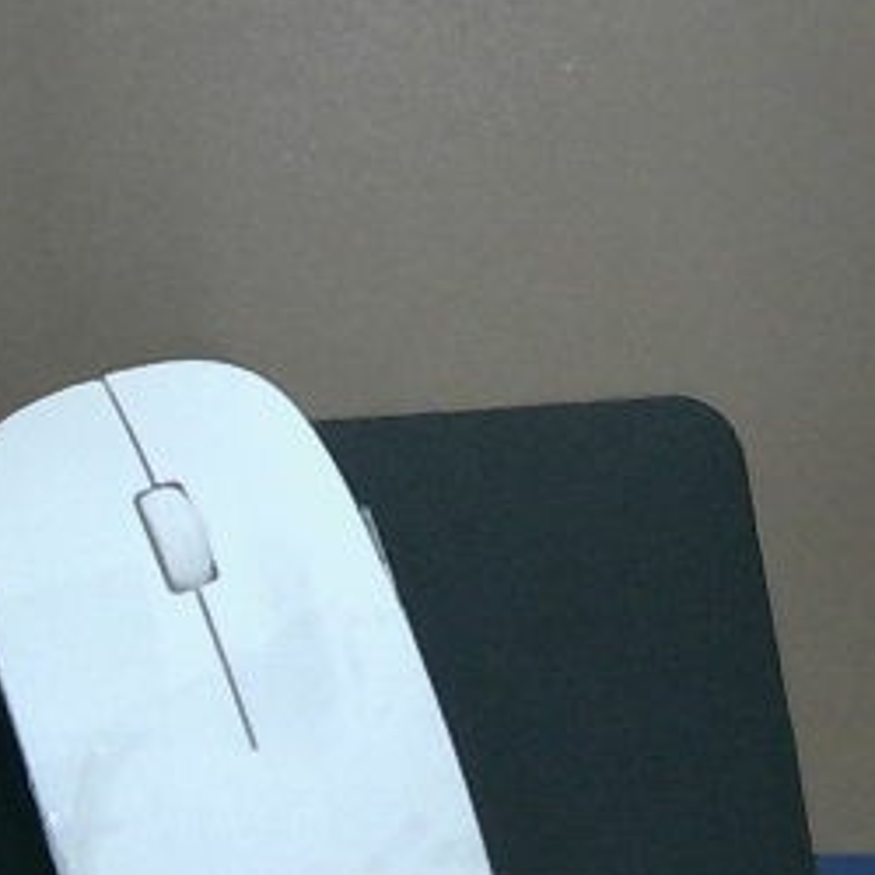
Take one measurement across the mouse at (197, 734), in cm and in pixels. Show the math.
True size ≈ 5.7 cm
Edge pixels: (29, 785), (424, 666)
Size in pixels = sqrt((424 - 29)^2 + (785 - 666)^2) = 413 px
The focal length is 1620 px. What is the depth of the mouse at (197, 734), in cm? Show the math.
Distance from the camera = focal length * true size / size in pixels = 1620 * 5.7 / 413 = 22.4 cm
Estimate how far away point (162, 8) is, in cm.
27.4
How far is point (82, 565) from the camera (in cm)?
22.1
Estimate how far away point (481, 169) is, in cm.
27.9
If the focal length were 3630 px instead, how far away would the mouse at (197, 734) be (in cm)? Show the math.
Distance from the camera = focal length * true size / size in pixels = 3630 * 5.7 / 413 = 50.1 cm
